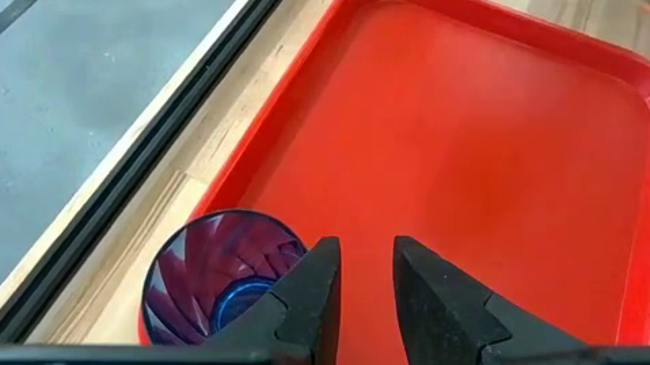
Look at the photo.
Comparing the spot at (48, 206) and the spot at (287, 56), the smaller distance from the camera belongs to the spot at (287, 56).
In camera coordinates, the spot at (449, 60) has a depth of 0.448 m.
As for the spot at (272, 253) and the spot at (228, 31), the farther away is the spot at (228, 31).
From the spot at (449, 60) to the spot at (272, 253) it is 0.300 m.
Going straight from the spot at (228, 31) to the spot at (287, 56) covers 0.065 m.
The z-distance from the camera to the spot at (148, 140) is 0.388 m.
As far as I can tell, the spot at (59, 109) is 1.423 m from the camera.
The direct distance between the spot at (48, 206) and the spot at (148, 140) works out to 1.100 m.
